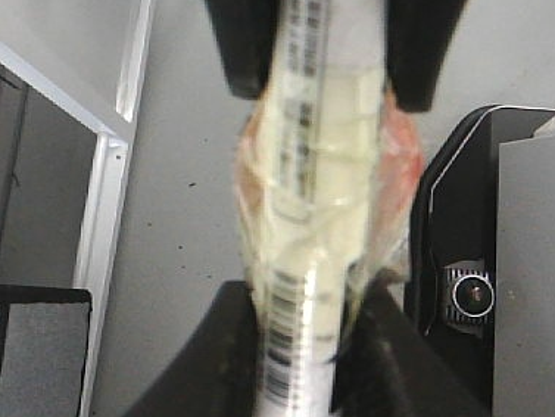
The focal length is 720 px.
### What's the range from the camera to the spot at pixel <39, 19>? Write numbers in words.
Four hundred seventy-six millimetres

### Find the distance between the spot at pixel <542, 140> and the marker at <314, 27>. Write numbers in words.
Seven hundred thirty-eight millimetres

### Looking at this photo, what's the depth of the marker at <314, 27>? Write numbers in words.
Eighty-four millimetres

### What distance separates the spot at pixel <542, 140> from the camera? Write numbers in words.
Seven hundred sixty-five millimetres

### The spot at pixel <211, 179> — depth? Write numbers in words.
One thousand seventy-six millimetres

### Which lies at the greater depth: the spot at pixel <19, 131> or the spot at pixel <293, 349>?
The spot at pixel <19, 131>

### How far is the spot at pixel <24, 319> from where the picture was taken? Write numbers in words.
Four hundred eighty-nine millimetres

